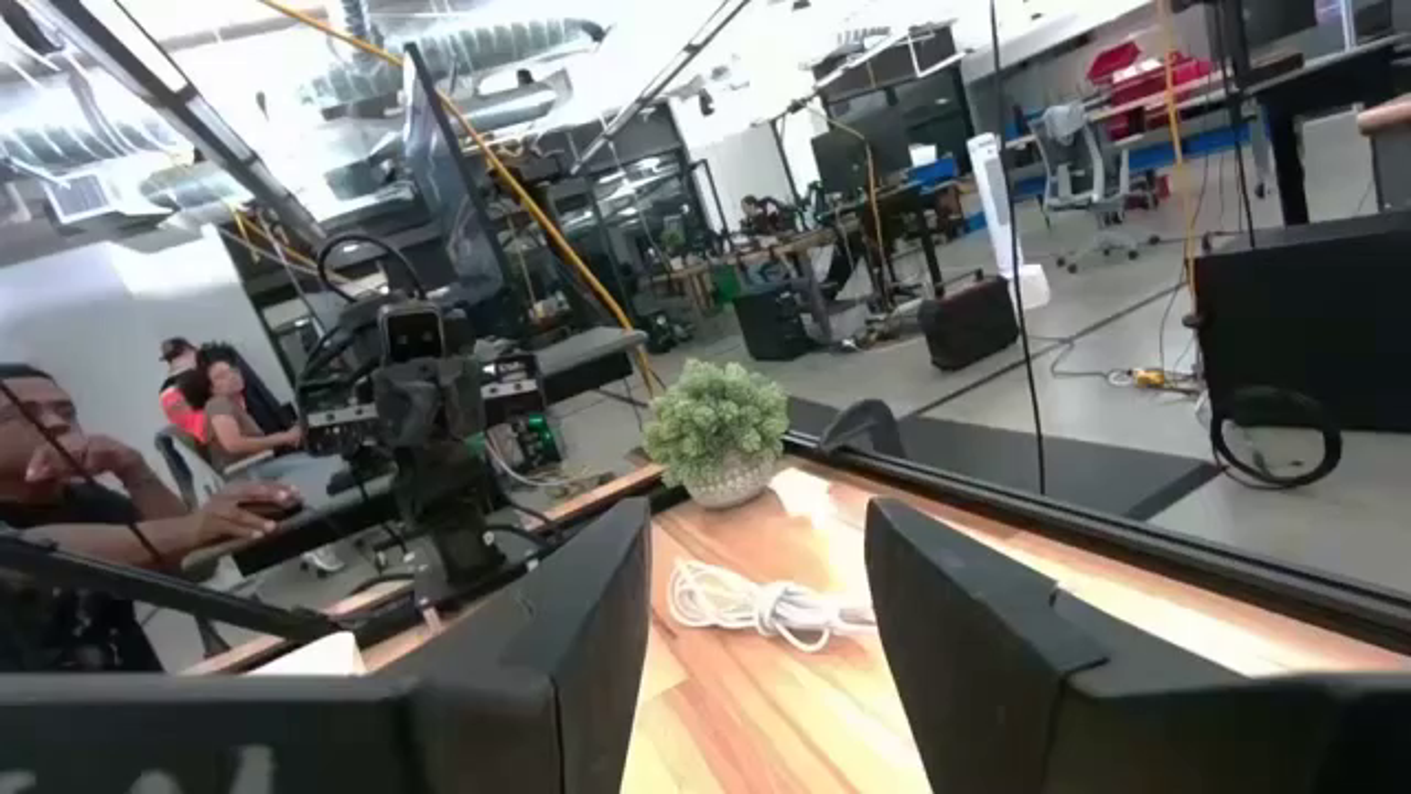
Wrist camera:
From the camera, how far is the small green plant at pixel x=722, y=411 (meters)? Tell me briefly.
Approximately 0.682 m.

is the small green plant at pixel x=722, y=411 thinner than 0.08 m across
no

